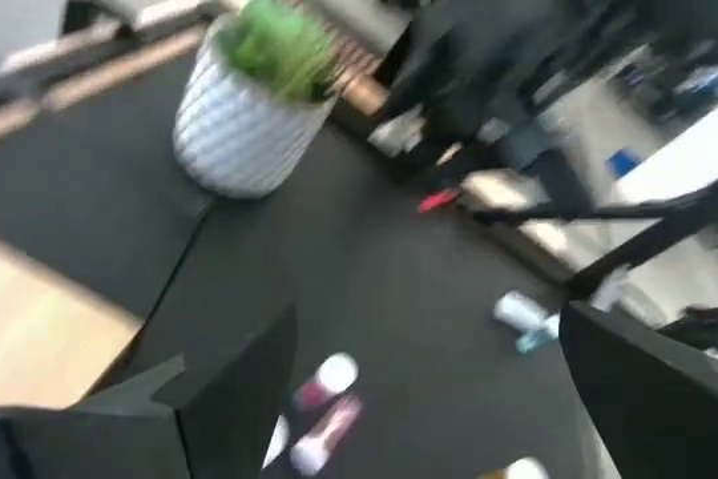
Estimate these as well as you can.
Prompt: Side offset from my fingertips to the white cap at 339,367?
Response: Left by 5.1 centimetres.

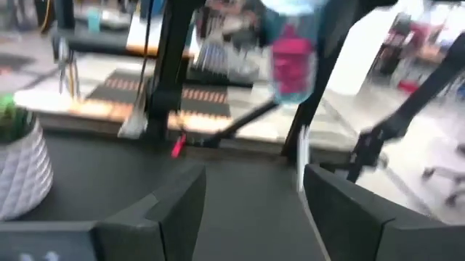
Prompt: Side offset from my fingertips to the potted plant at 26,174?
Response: Left by 32.4 centimetres.

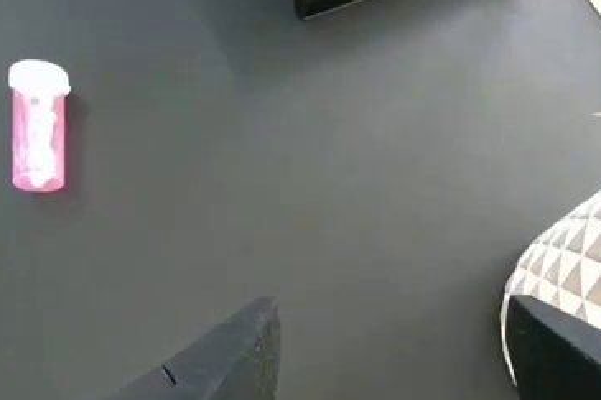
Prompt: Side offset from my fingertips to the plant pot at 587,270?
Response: Right by 7.6 centimetres.

